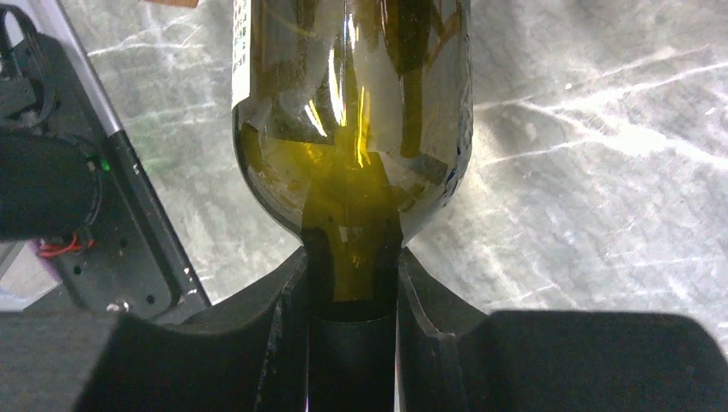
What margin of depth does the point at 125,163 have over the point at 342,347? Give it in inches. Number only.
5.3

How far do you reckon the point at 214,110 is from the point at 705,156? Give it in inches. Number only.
10.7

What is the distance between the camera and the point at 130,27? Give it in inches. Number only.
9.4

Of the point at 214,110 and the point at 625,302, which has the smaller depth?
point at 625,302

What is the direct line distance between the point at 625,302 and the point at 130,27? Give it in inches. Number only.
13.2

